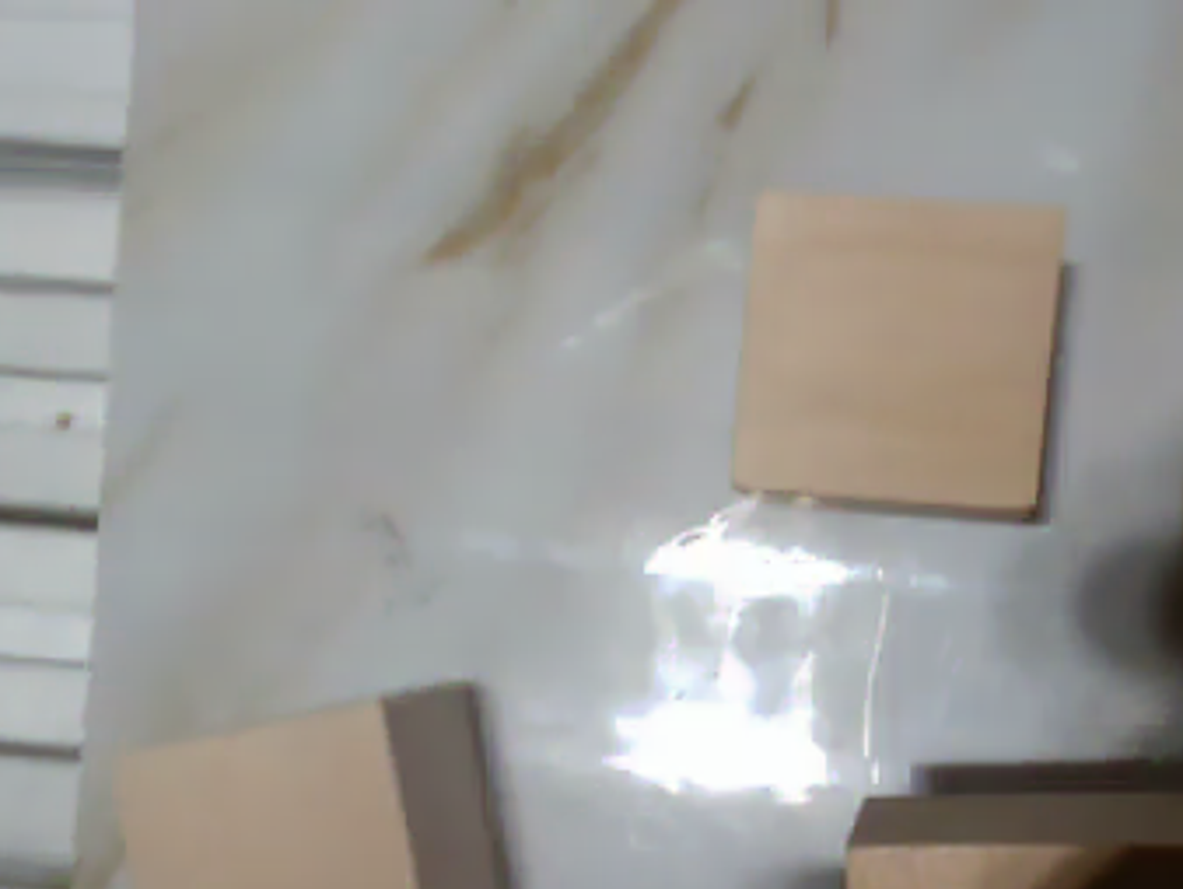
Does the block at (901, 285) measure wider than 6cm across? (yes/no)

No.

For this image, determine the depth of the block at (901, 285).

0.239m.

